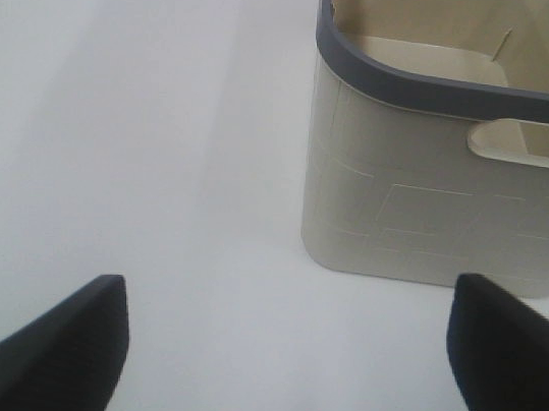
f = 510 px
how far away is point [43, 275] from the camera in this shot
I need it in cm.
It's 37.7 centimeters away.
how far away is point [19, 102] from the camera in this shot
I need it in cm.
It's 46.7 centimeters away.
how far away is point [206, 173] from the camera in this shot
I need it in cm.
It's 43.9 centimeters away.
how far away is point [40, 151] from the camera in this shot
I need it in cm.
It's 43.9 centimeters away.
how far away is point [520, 166] from the camera in this shot
I need it in cm.
It's 26.0 centimeters away.
how far away is point [159, 43] from the camera in this shot
I need it in cm.
It's 52.9 centimeters away.
